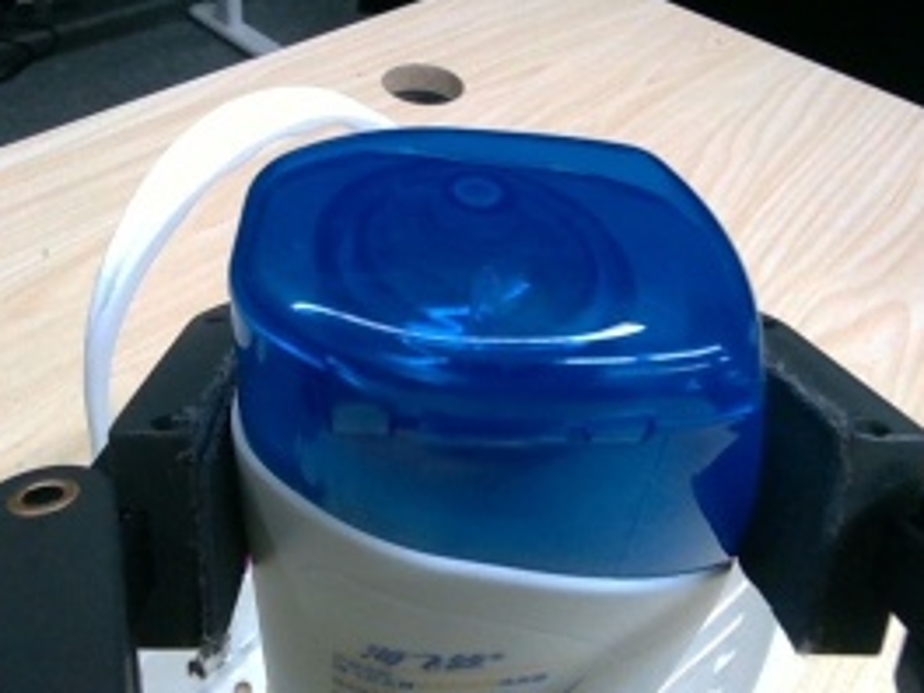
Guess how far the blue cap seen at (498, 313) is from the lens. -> 6.8 cm
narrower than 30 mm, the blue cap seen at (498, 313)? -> Nope
